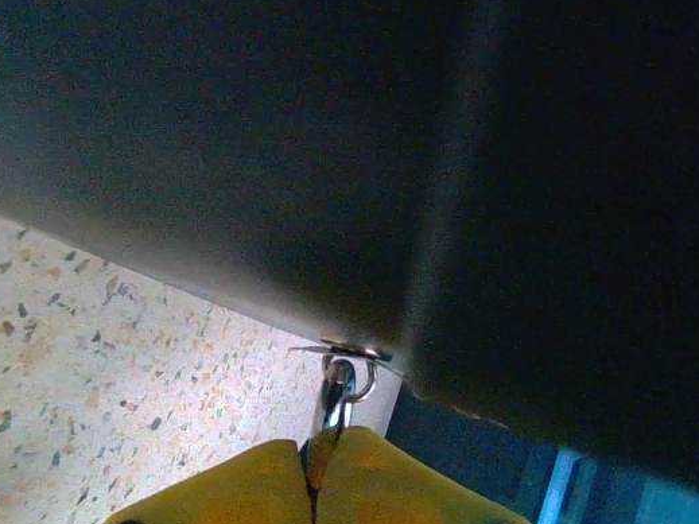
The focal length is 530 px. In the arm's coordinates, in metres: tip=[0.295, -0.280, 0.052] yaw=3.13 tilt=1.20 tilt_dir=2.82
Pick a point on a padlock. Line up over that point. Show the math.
Padlock: at (340, 395)
Spot straight below the gripper: (119, 387)
Error right in the picture ≈ 0.004 m
Error up in the picture ≈ 0.018 m
Picture right, in the arm's axes = (cos(yaw), sin(yaw)) = (cos(3.13), sin(3.13)) = (-1.000, 0.012)
Picture up, in the arm's axes = (-sin(yaw), cos(yaw)) = (-0.012, -1.000)
Move = error right · picture right + error up · picture up = 0.004 · (-1.000, 0.012) + 0.018 · (-0.012, -1.000) = (-0.004, -0.018) m
Target = tip + move = (0.295, -0.280) + (-0.004, -0.018) = (0.291, -0.298) m
Length of the move = √((-0.004)² + (-0.018)²) = 0.018 m
Lined up before the move (within 0.02 m)? 0.018 < 0.02, so yes
